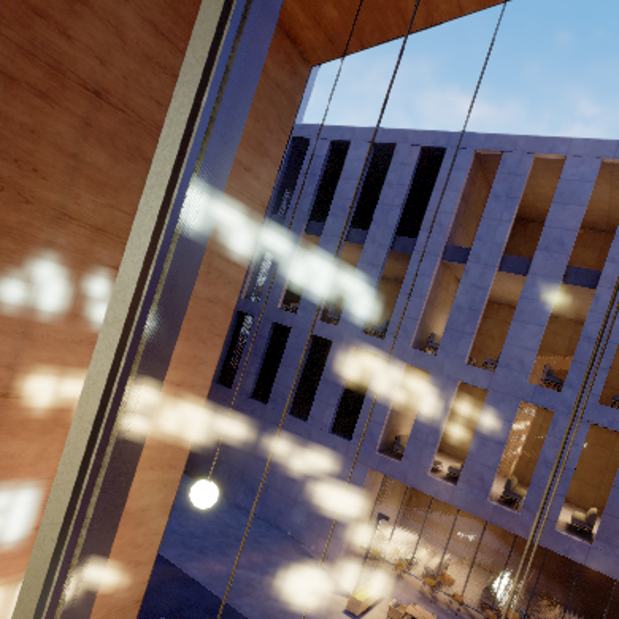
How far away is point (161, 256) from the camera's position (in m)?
1.29

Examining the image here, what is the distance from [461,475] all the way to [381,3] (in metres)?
15.5

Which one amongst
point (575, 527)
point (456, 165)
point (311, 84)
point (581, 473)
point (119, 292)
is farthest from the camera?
point (311, 84)

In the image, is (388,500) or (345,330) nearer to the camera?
(345,330)

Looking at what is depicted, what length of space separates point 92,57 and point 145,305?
8.46 ft

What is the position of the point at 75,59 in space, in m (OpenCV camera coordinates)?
(-1.41, -1.48, 3.06)

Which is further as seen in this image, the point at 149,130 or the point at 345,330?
the point at 345,330

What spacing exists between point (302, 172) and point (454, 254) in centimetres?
764

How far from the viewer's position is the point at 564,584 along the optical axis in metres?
20.7

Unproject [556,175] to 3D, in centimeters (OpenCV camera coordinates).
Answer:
(870, -467, 1903)

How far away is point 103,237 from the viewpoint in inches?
137

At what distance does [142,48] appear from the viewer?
3.42 m

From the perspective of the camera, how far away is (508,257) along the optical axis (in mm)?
17948

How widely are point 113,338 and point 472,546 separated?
2494cm

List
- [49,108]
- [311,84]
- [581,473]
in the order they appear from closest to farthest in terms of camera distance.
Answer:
1. [49,108]
2. [581,473]
3. [311,84]

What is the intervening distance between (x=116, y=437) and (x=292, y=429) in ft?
63.1

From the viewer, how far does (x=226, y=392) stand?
2187cm

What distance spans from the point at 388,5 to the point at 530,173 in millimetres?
17127

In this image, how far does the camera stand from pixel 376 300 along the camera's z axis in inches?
1066

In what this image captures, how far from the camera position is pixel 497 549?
22.0m

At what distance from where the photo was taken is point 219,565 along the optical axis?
49.2 ft

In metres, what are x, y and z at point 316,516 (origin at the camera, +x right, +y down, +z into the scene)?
(0.23, 7.90, 18.78)

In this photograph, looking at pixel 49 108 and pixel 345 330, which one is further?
pixel 345 330
